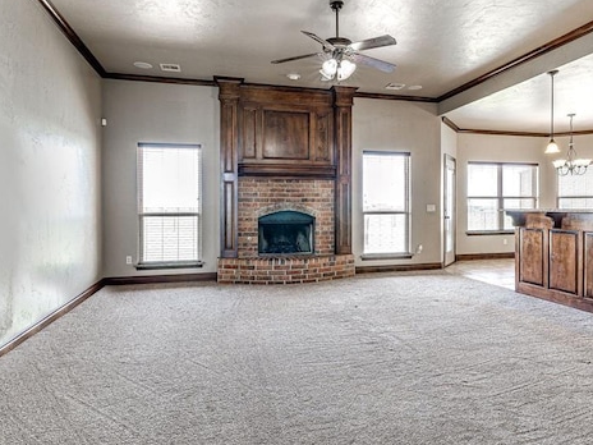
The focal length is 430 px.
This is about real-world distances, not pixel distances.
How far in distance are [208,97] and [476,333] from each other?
520cm

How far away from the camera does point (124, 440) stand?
2087 millimetres

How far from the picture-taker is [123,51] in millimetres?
5673

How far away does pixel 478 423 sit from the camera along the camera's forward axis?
2.06 meters

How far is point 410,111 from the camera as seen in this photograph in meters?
7.50

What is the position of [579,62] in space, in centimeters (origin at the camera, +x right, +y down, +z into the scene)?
(323, -183, 469)

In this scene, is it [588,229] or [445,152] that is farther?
[445,152]

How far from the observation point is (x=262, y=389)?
264cm

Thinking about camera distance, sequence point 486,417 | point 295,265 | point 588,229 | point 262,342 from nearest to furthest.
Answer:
point 486,417
point 262,342
point 588,229
point 295,265

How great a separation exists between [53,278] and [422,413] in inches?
151

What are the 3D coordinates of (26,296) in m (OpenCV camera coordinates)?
(-2.26, 0.62, 3.90)

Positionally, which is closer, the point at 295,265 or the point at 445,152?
the point at 295,265

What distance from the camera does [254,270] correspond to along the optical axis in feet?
21.5

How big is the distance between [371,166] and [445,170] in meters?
1.54

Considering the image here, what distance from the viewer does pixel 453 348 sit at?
3263 mm

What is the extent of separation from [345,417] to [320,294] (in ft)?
11.1

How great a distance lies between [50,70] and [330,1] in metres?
2.81

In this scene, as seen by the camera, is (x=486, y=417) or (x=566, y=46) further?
(x=566, y=46)

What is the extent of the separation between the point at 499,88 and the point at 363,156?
235cm

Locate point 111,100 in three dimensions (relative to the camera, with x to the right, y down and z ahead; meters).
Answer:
(-2.64, -1.76, 6.62)

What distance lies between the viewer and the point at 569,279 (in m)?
4.59

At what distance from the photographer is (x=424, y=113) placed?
24.8 feet

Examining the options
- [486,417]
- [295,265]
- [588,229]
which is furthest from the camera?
[295,265]
